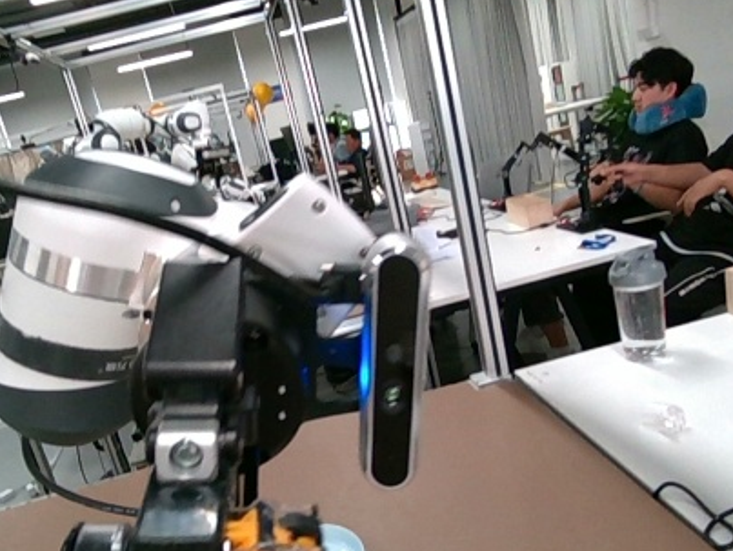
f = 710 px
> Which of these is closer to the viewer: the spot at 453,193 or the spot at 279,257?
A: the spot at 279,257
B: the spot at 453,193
A: the spot at 279,257
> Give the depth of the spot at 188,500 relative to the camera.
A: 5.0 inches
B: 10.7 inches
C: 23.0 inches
B: 10.7 inches
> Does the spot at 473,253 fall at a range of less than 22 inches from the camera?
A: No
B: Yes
A: No
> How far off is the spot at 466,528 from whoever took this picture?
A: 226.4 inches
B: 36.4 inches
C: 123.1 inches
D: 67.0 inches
B: 36.4 inches
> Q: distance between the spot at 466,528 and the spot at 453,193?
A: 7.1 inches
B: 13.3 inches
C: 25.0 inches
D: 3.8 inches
C: 25.0 inches
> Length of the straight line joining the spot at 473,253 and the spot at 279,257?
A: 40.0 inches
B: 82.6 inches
A: 40.0 inches
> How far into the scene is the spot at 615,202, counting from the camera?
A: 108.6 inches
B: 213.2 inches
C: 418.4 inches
A: 108.6 inches
